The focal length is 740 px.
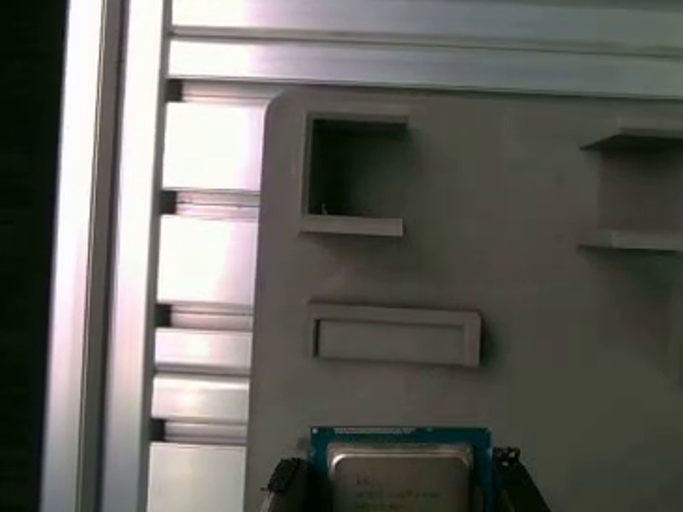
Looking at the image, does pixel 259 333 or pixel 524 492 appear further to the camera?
pixel 259 333

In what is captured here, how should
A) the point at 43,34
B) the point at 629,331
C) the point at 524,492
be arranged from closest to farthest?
the point at 524,492
the point at 629,331
the point at 43,34

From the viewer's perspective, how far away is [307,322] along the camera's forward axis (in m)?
0.24

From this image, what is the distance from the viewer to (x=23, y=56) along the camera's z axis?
3.646ft

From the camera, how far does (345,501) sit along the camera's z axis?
15.2 centimetres

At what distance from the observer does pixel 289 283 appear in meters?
0.25

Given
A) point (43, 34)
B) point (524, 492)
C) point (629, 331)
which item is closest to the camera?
point (524, 492)

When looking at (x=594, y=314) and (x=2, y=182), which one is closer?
(x=594, y=314)

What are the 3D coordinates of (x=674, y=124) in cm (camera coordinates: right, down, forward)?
(9.8, -3.9, 21.2)

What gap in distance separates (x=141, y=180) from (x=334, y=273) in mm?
76

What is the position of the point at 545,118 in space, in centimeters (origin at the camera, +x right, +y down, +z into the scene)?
(7.0, -4.7, 25.0)

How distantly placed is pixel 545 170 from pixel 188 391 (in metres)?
0.15

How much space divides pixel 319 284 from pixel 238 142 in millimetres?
58

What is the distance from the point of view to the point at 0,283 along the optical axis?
112.5 centimetres

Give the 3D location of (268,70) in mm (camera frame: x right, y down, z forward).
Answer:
(-26, -66, 259)

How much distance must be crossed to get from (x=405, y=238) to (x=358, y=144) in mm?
36

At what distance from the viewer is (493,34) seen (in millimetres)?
256

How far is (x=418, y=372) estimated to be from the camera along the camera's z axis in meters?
0.25

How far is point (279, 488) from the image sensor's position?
14.4 centimetres

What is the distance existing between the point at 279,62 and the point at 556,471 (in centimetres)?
17.0

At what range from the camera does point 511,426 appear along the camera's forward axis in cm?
25.3

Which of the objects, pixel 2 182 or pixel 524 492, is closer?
pixel 524 492

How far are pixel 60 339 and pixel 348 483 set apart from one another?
0.496 feet
